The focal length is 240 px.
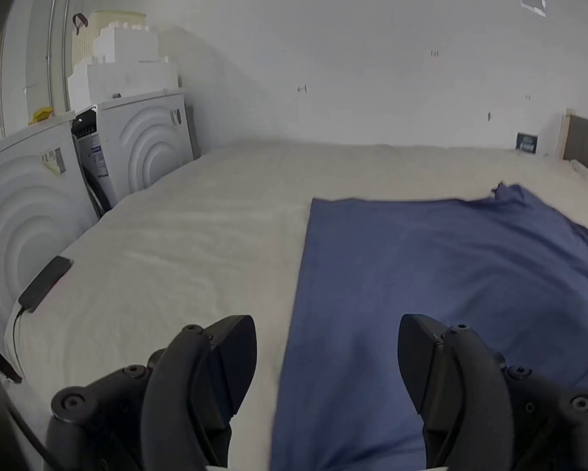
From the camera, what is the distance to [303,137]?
1.13 m

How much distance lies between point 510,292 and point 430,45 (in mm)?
1132

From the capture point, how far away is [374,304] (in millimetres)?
282

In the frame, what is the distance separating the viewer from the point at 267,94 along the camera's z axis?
1.04 m

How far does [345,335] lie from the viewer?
0.25 meters

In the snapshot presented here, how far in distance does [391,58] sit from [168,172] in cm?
115.5

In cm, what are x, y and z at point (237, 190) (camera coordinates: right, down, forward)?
(-14.7, -11.2, 59.9)

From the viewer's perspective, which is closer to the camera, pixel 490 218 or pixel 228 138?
pixel 490 218

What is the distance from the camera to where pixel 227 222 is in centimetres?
47.3

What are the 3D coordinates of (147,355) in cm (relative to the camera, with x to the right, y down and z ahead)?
(-18.4, 14.9, 24.0)

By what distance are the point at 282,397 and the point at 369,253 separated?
24.5 cm

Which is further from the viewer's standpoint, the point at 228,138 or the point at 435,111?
the point at 228,138

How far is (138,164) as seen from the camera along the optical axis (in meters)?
0.79

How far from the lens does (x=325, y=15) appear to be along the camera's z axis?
769mm

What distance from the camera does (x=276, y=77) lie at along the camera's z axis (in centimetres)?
98.7

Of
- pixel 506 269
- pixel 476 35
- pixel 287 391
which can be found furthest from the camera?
pixel 476 35

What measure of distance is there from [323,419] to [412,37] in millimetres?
1311

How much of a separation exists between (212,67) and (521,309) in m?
1.46

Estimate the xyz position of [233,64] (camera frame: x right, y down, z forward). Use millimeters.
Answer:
(-339, -847, 979)

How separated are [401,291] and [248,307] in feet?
0.66

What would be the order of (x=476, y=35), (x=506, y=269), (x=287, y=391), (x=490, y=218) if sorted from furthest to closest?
(x=476, y=35) > (x=490, y=218) > (x=506, y=269) > (x=287, y=391)

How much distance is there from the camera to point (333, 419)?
0.18 meters

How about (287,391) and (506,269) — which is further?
(506,269)
